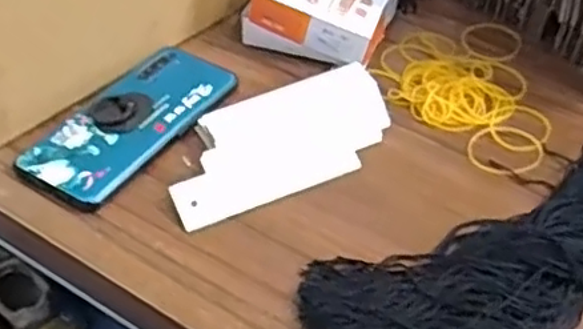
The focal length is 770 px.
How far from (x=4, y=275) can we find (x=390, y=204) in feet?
3.068

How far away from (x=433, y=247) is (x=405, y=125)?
113 millimetres

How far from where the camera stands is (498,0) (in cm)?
64.0

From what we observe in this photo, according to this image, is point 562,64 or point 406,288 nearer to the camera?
point 406,288

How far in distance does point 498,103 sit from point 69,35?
31.0cm

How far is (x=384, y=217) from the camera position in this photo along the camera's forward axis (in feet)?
1.629

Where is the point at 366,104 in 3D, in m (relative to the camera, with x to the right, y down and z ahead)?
(0.055, -0.043, 0.555)

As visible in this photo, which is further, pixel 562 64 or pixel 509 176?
pixel 562 64

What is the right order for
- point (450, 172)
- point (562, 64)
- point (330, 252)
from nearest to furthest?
1. point (330, 252)
2. point (450, 172)
3. point (562, 64)

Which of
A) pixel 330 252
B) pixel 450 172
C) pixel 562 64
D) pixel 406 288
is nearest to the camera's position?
pixel 406 288

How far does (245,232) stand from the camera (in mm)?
486

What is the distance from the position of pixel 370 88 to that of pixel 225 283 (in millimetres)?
190

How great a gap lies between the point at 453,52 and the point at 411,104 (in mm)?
80

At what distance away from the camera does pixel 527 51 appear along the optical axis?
618mm

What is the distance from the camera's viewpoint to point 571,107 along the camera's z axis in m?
0.567

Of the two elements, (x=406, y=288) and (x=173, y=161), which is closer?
(x=406, y=288)

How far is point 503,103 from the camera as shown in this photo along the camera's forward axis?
1.863ft

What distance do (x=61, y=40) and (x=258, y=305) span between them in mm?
232

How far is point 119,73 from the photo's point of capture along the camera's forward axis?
587 millimetres

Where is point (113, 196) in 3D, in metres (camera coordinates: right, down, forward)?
(-0.115, 0.021, 0.506)

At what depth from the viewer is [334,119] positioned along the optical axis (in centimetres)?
54.4

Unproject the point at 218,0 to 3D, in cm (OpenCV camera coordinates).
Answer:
(-5.8, -13.3, 63.5)

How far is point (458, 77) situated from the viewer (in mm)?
584
